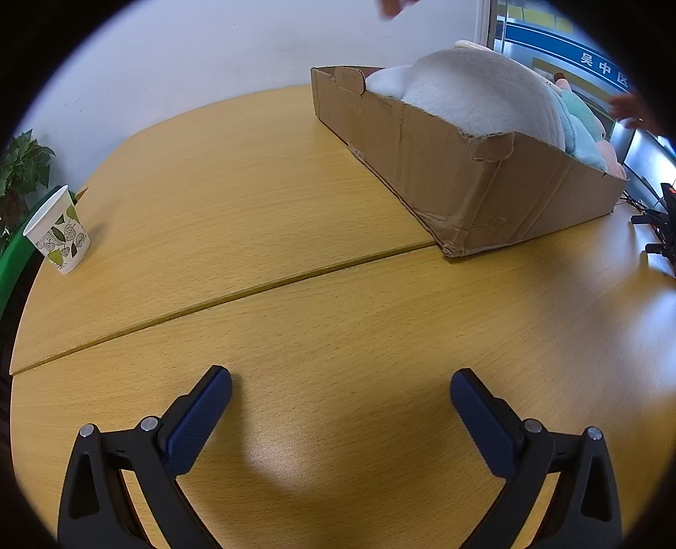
[request] Is the spot at [180, 373] or is the spot at [403, 299] the farther one from the camera? Answer in a sentence.
[reply] The spot at [403, 299] is more distant.
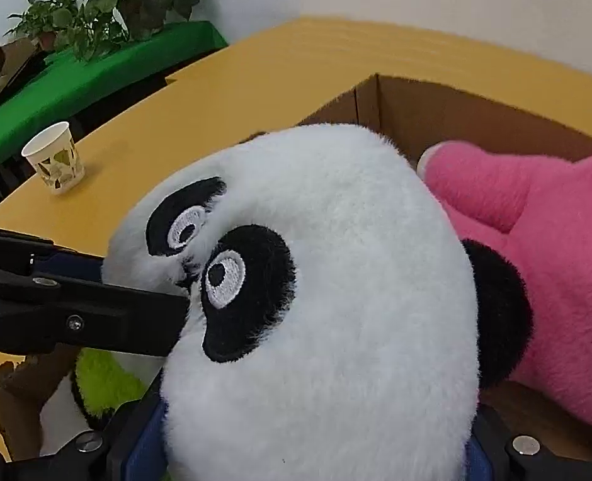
[request] Is the paper cup located at [55, 158] or is the box wall located at [468, 104] the farther one from the camera? Answer in a sentence.
[reply] The paper cup is more distant.
